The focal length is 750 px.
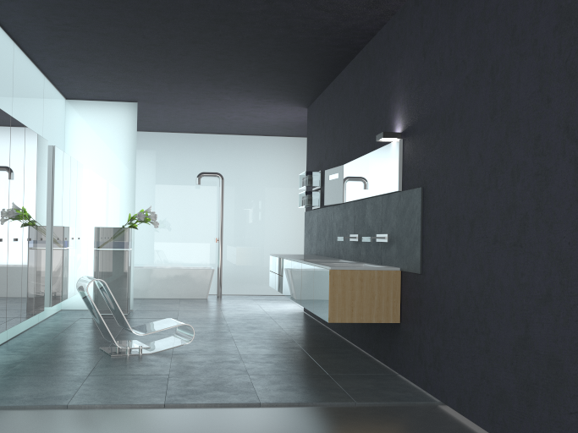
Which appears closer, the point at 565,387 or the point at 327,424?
the point at 565,387

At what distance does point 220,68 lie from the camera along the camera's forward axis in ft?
35.4

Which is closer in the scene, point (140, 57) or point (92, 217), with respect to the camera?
point (140, 57)

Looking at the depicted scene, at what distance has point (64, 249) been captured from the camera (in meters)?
11.2

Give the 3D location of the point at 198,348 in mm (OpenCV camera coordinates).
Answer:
(-1107, 1608, 9138)

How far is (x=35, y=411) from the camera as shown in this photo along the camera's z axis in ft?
19.0

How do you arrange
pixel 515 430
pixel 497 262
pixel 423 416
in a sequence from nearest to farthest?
1. pixel 515 430
2. pixel 497 262
3. pixel 423 416

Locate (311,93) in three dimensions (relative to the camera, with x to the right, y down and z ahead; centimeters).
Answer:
(38, -205, 1255)

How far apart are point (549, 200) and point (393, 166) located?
11.1 feet

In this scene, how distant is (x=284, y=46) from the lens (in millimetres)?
9502

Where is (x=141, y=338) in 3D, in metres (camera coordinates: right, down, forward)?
(-1.95, 1.62, 9.88)

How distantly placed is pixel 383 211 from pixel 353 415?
2.95m

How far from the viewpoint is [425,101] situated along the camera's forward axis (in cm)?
696

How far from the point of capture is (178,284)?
16256 millimetres

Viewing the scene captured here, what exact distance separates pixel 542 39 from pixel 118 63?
723 cm

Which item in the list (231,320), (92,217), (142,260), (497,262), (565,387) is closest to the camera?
(565,387)

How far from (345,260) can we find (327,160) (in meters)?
2.36

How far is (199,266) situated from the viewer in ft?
57.4

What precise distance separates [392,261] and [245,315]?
572cm

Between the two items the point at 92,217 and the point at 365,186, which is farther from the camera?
the point at 92,217

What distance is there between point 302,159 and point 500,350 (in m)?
13.0

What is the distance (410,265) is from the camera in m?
7.23

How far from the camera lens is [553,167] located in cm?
446
